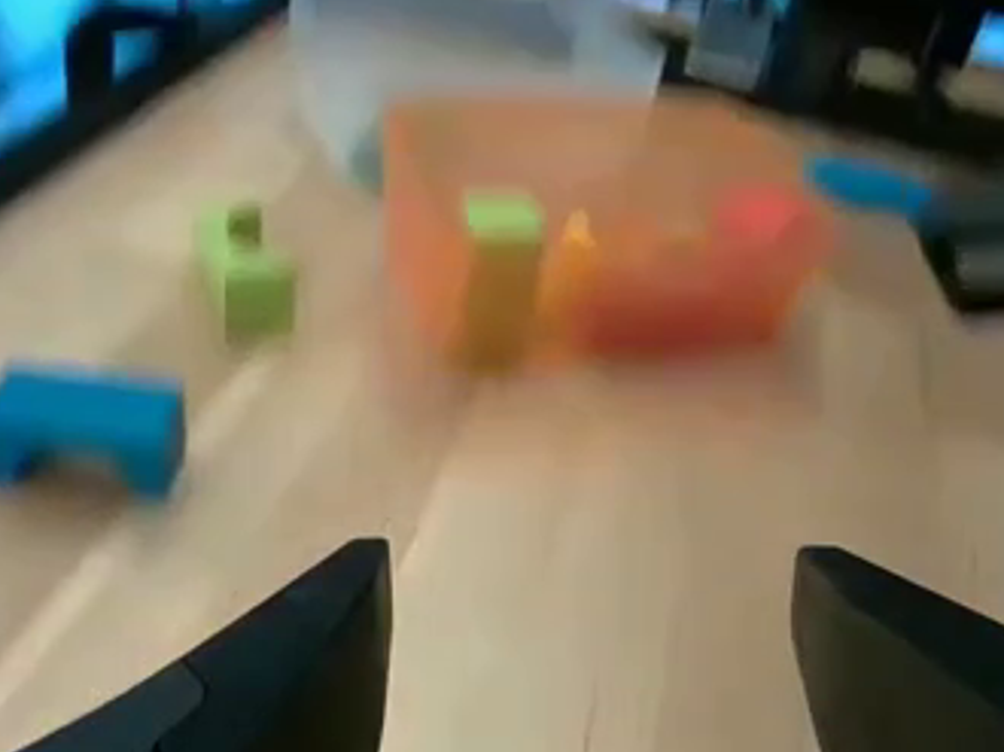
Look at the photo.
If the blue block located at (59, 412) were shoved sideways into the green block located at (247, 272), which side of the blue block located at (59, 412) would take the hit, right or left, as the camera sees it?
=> Right
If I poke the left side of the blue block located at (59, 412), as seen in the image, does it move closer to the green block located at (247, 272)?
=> Yes
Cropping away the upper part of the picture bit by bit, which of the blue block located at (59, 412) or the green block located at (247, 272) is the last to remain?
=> The blue block
